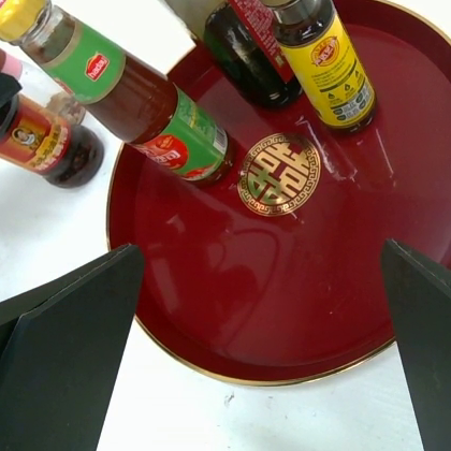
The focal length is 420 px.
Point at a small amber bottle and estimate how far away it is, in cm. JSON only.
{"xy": [311, 37], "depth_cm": 22.5}
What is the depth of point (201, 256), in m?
0.332
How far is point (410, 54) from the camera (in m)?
0.314
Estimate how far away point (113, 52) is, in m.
0.240
